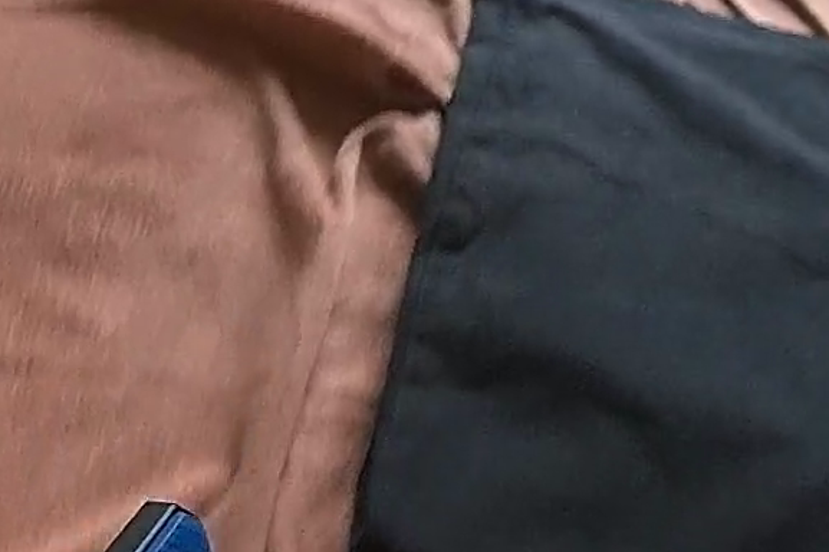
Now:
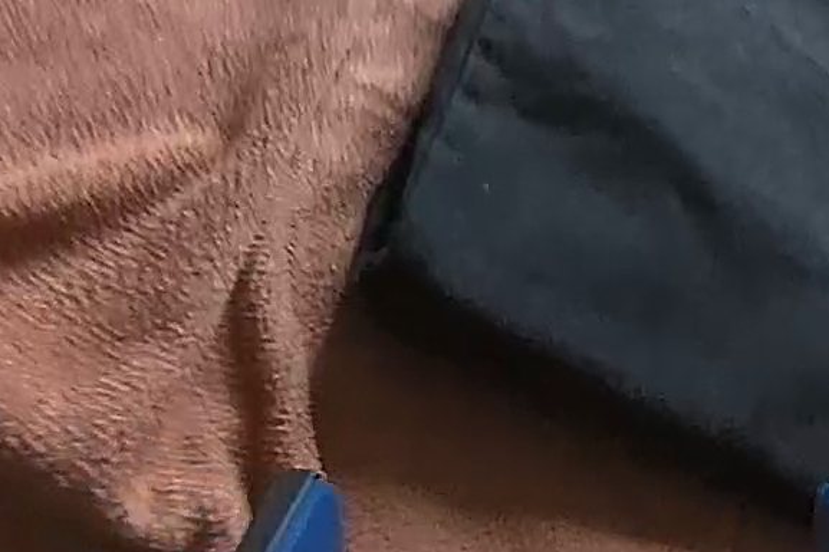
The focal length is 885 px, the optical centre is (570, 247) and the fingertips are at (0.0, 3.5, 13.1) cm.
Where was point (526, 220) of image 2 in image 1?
[472, 481]
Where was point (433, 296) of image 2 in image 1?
out of view
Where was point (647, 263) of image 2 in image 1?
[583, 488]
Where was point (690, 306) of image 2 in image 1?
[627, 513]
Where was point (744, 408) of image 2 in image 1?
out of view
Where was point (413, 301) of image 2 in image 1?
out of view
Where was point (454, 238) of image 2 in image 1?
[411, 515]
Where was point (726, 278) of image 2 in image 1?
[661, 477]
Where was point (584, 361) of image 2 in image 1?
out of view
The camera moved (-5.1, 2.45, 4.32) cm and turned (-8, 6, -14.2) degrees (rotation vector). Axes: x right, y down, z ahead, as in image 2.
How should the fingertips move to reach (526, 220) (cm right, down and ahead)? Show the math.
In image 1: (472, 481)
Lens distortion: small
Without the rotation = (472, 481) rotated by (8, -6, 14.2) degrees = (342, 315)
Parallax in x = 342 − 526 = -184 px
Pixels from centre = 342 − 570 = -228 px
Depth = (focal length × move right − pixels from centre × move ahead) / parallax = (885 × (-5.1) − (-228) × 4.32) / (-184) = (-4513.5 − (-984.96)) / (-184) = -3528.54 / (-184) = 19.2 cm
Right of the camera = (x − centre x) × depth / focal length = (526 − 570) × 19.2 / 885 = -1.0 cm
Down from the camera = (y − centre y) × depth / focal length = (220 − 247) × 19.2 / 885 = -0.6 cm
Offset = (right, down, depth) − fingertips = (-1.0, -0.6, 19.2) − (0.0, 3.5, 13.1) = (-1.0, -4.1, 6.1) cm
Between the fingers? no
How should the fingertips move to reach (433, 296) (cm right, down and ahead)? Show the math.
In image 1: out of view, so can't triangulate
Depth by eye ≈ 17.0 cm
Right of the camera = (x − centre x) × depth / focal length = (433 − 570) × 17.0 / 885 = -2.6 cm
Down from the camera = (y − centre y) × depth / focal length = (296 − 247) × 17.0 / 885 = 0.9 cm
Offset = (right, down, depth) − fingertips = (-2.6, 0.9, 17.0) − (0.0, 3.5, 13.1) = (-2.6, -2.6, 3.9) cm
Between the fingers? no
